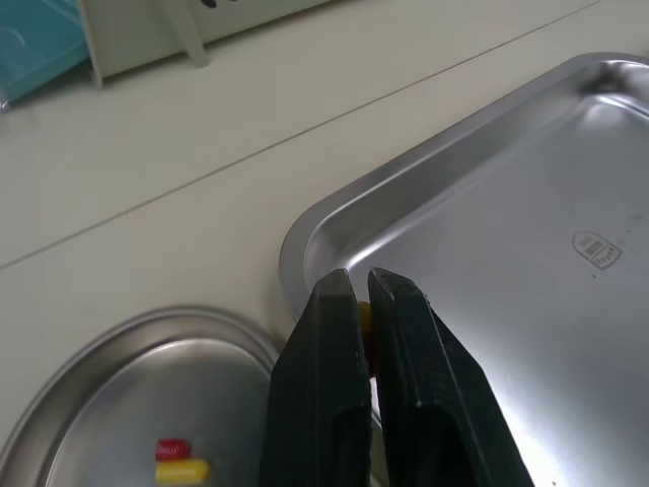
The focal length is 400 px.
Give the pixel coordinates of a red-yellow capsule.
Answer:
(364,318)

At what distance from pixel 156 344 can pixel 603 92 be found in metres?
0.332

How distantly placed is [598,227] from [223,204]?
0.708 ft

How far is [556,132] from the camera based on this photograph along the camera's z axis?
0.274m

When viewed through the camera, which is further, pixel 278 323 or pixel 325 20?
pixel 325 20

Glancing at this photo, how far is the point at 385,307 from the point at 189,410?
0.406 ft

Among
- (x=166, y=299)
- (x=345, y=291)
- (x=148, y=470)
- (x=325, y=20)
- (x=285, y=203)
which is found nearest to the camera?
(x=345, y=291)

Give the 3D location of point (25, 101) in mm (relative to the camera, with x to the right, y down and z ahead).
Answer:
(-233, -109, 307)

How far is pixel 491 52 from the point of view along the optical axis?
335mm

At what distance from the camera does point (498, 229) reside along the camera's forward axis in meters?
0.226

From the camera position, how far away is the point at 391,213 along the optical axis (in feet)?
0.748

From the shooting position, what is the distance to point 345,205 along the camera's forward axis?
0.204m

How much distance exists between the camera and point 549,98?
0.869ft

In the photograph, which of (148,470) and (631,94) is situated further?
(631,94)

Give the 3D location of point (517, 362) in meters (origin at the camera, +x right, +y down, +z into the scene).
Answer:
(0.086, 0.054, 0.180)

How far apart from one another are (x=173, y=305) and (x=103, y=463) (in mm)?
70

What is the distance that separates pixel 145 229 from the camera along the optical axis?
0.754 ft

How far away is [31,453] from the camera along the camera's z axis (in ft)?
0.470
